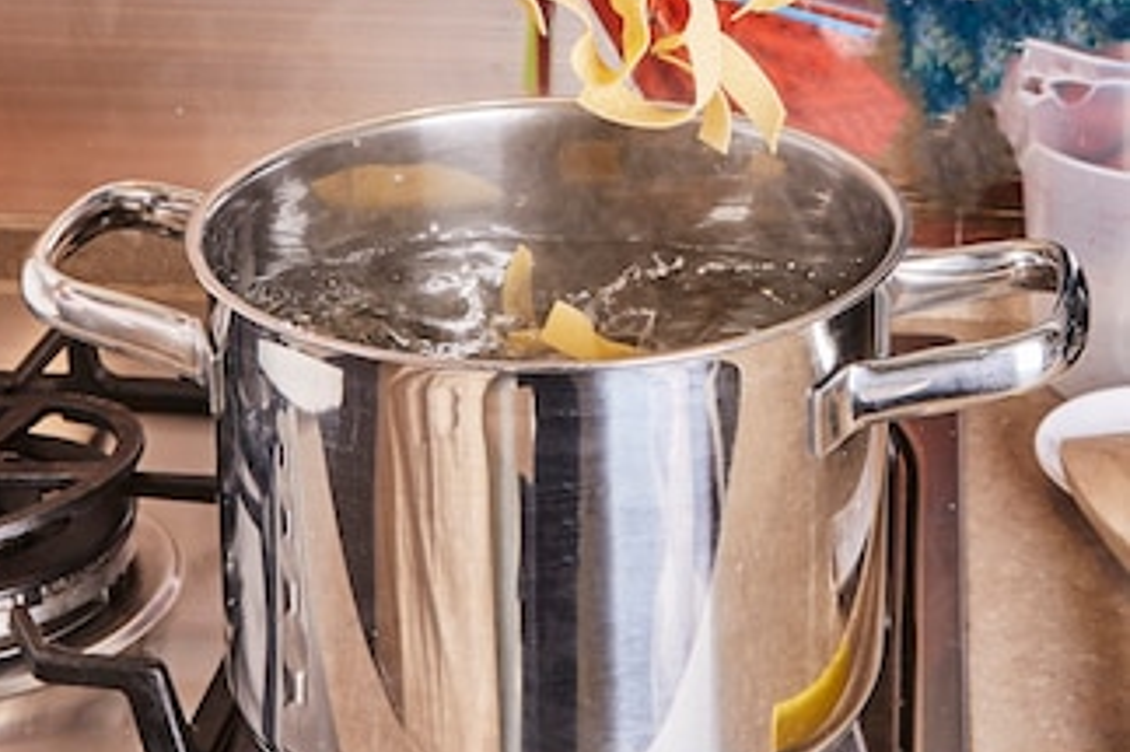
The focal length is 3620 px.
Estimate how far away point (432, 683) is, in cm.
115.1
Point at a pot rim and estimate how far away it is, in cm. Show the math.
Location: (523, 362)
Opposite edges: (187, 250), (907, 250)
Apparent span = 907 − 187 = 720 px
Real span ≈ 22.7 cm
Depth = focal length × real span / apparent span = 3620 × 22.7 / 720 = 114.1 cm
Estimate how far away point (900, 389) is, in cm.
115.7
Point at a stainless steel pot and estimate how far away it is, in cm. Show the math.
Location: (551, 480)
Opposite edges: (26, 292), (1065, 365)
Apparent span = √((1065 − 26)² + (365 − 292)²) = 1042 px
Real span ≈ 33.5 cm
Depth = focal length × real span / apparent span = 3620 × 33.5 / 1042 = 116.4 cm
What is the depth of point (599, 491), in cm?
112.2
